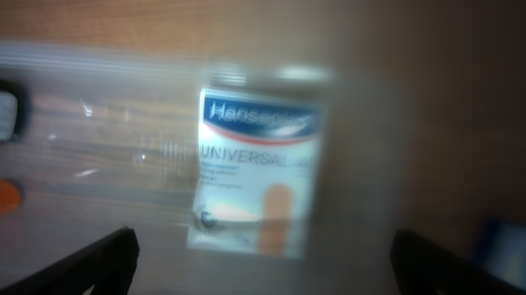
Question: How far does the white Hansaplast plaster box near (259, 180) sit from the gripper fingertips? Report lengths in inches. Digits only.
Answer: 3.0

